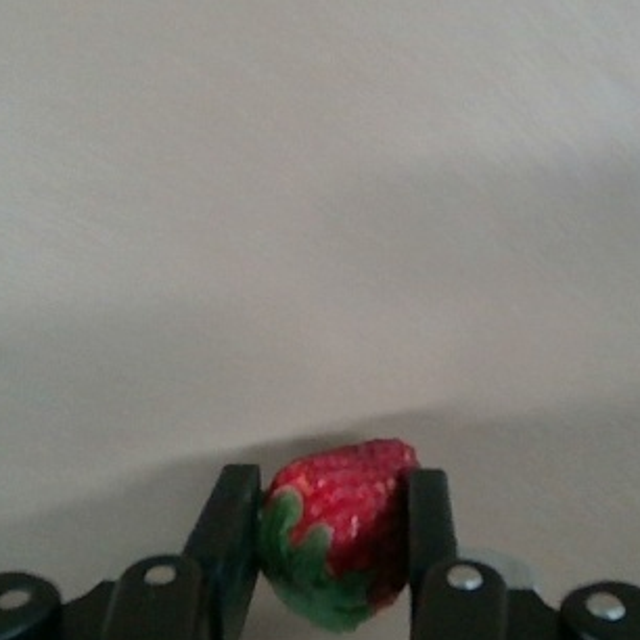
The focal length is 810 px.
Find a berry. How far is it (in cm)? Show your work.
Position in the image: (337, 532)
Opposite edges: (326, 628), (340, 448)
Apparent size = sqrt((340 - 326)**2 + (628 - 448)**2) = 181 px
Actual size ~ 3.2 cm
Depth = focal length * actual size / apparent size = 810 * 3.2 / 181 = 14.3 cm
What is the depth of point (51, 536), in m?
0.180
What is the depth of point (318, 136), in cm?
18.6
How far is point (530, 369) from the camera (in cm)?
19.1
